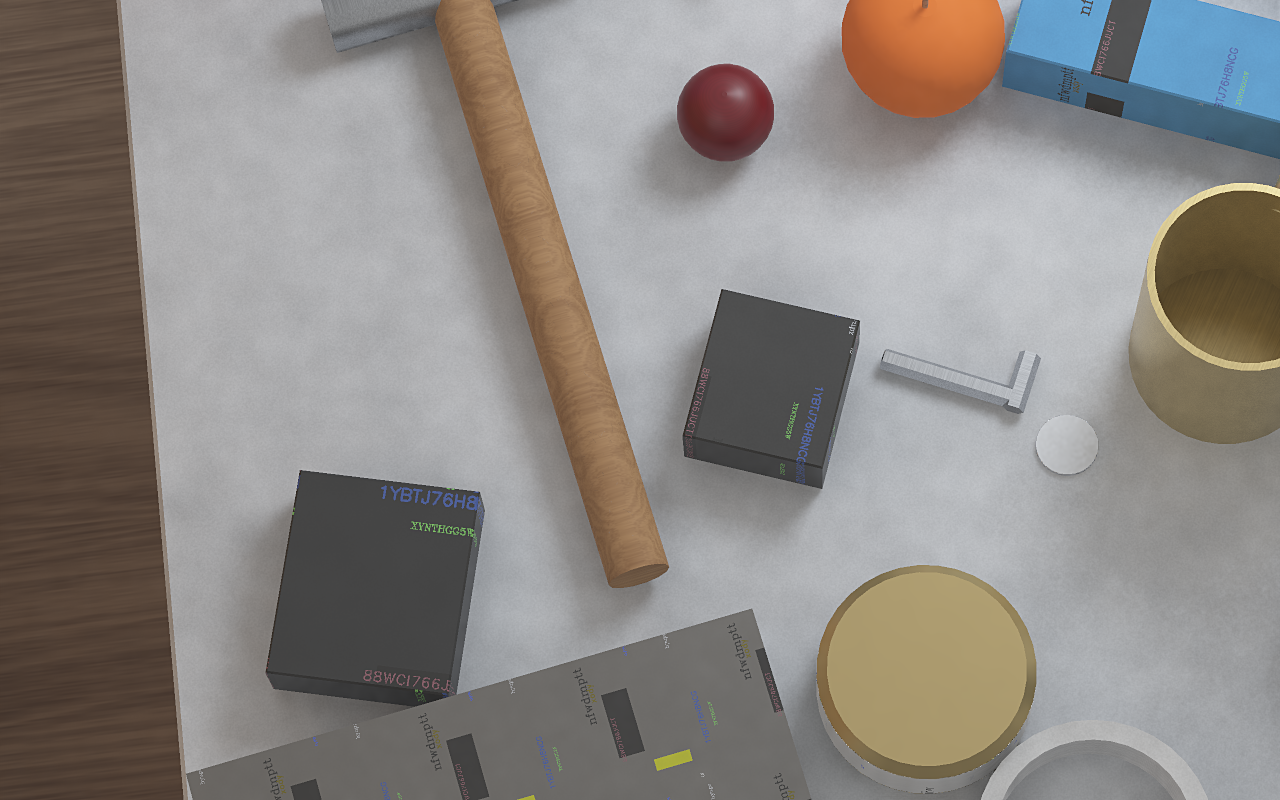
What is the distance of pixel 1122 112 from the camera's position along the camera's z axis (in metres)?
1.670

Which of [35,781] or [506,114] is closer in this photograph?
[506,114]

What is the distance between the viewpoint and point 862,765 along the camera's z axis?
5.177ft

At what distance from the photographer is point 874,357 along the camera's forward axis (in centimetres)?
164.9

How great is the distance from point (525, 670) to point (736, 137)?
0.758 ft

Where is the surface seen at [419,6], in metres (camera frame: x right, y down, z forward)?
(-0.091, -0.162, 1.679)

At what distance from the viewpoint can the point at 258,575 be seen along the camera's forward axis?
5.351 ft

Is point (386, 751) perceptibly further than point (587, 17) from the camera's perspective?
No

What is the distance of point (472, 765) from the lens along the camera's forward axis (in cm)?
157.0

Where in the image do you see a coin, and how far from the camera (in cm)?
(1067, 445), 163.2 cm

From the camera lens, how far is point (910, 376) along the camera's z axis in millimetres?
1641

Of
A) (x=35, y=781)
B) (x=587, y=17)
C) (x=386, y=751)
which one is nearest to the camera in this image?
(x=386, y=751)

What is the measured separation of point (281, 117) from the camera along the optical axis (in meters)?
1.691

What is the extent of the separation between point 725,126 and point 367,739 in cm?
28.7

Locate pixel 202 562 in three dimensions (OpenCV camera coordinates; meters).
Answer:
(-0.175, 0.065, 1.633)

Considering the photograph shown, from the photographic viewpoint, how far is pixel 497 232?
167.2cm

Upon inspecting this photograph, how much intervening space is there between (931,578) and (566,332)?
178mm
